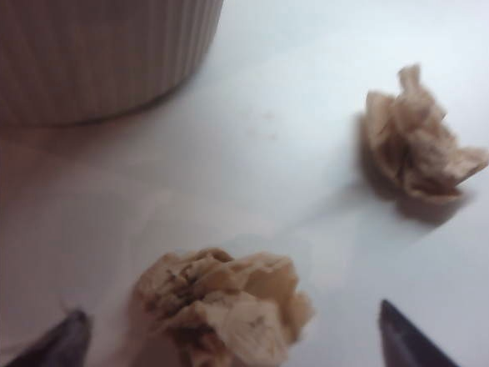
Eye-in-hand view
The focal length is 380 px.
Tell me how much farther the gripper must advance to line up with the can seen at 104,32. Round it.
8 cm
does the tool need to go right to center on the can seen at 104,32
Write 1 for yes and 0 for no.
0
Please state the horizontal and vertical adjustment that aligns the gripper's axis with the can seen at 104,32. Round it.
5 cm left; 5 cm up
